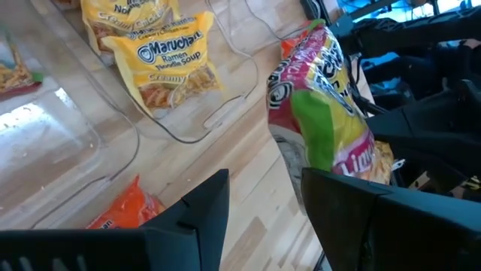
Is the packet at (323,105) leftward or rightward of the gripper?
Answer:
right
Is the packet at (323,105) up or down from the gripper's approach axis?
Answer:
up
